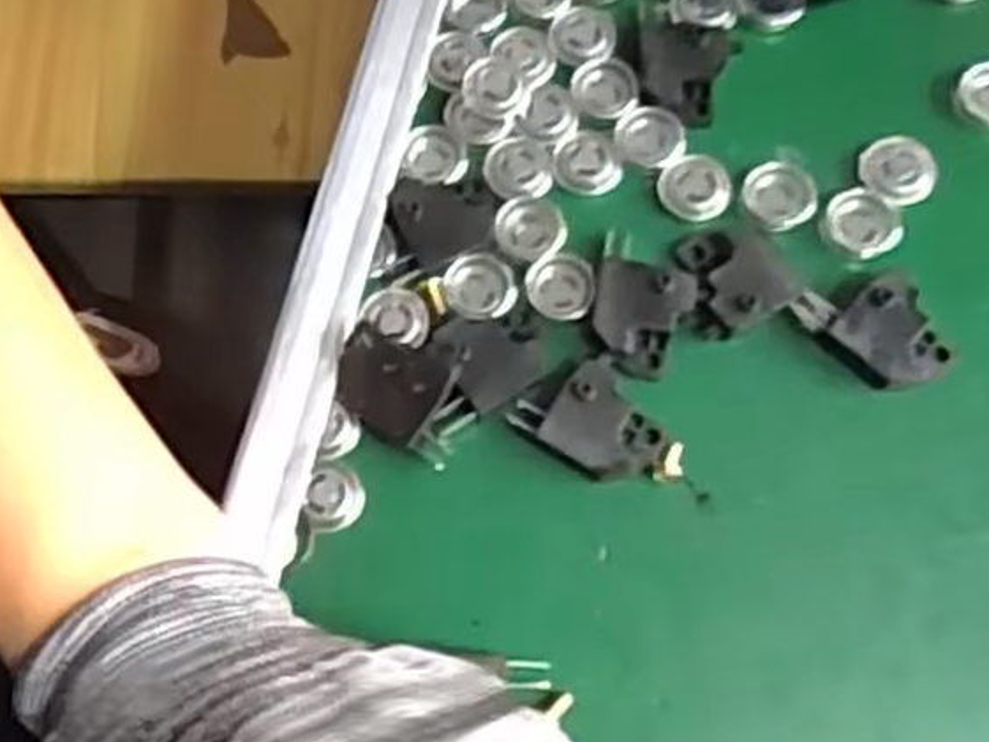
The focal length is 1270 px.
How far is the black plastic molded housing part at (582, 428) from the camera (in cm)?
31.6
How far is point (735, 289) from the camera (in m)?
0.322
